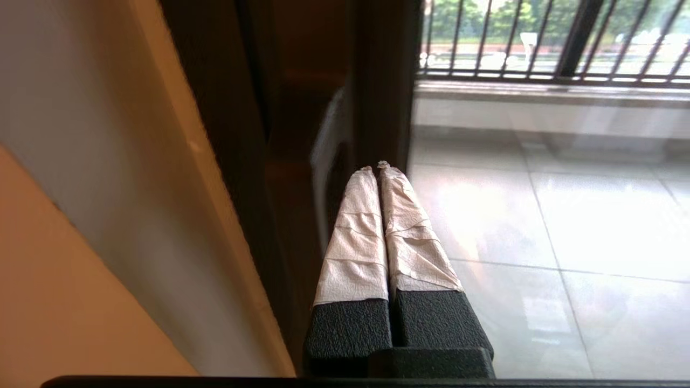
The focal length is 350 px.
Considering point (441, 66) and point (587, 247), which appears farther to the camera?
point (441, 66)

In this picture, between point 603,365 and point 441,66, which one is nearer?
point 603,365

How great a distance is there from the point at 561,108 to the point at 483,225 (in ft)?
2.862

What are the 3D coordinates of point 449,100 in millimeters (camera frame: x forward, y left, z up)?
(2008, -594, 570)

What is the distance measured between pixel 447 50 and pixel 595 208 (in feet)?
3.847

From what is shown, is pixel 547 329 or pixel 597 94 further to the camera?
pixel 597 94

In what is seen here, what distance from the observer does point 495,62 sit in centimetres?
204.7

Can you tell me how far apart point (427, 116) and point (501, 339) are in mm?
1326

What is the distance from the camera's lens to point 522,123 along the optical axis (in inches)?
78.09

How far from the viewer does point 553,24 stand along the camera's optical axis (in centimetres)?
185.5

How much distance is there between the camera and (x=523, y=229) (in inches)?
60.31

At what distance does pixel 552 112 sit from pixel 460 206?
81.5cm

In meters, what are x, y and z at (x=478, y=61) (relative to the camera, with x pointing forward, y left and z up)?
(2.065, -0.782, 0.818)

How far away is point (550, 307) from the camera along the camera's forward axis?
1.258m

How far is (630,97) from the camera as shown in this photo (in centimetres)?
181.5

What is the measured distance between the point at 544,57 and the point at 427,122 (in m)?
0.735

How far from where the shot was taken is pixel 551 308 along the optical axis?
1.258 m

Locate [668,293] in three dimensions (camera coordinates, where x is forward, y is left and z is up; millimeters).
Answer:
(1272, -1175, -342)

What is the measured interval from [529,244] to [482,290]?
33.3cm

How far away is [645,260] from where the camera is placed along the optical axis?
1376 millimetres

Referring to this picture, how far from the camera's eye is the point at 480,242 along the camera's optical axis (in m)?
1.489
